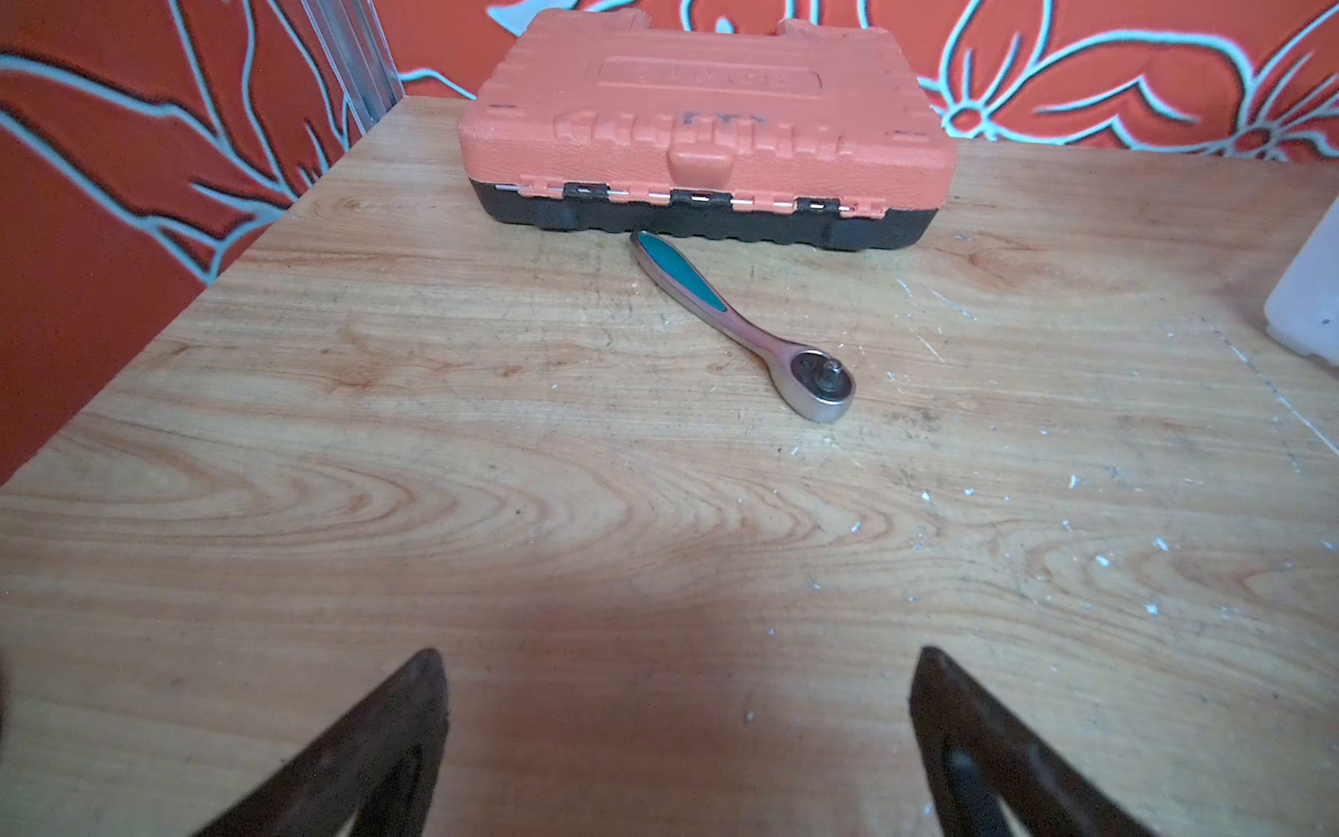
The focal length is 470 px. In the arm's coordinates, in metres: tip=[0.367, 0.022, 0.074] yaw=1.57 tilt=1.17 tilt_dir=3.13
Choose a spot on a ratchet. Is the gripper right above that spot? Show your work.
Ratchet: pixel (745, 335)
Where the gripper would land: (674, 720)
Gap right in the picture ≈ 0.033 m
Gap up in the picture ≈ 0.146 m
Picture right, in the arm's axes = (cos(yaw), sin(yaw)) = (cos(1.57), sin(1.57)) = (0.001, 1.000)
Picture up, in the arm's axes = (-sin(yaw), cos(yaw)) = (-1.000, 0.001)
Move = gap right · picture right + gap up · picture up = 0.033 · (0.001, 1.000) + 0.146 · (-1.000, 0.001) = (-0.146, 0.033) m
New position = tip + move = (0.367, 0.022) + (-0.146, 0.033) = (0.221, 0.055) m
Length of the move = √((-0.146)² + 0.033²) = 0.150 m
Lined up (within 0.02 m)? 0.150 ≥ 0.02, so no
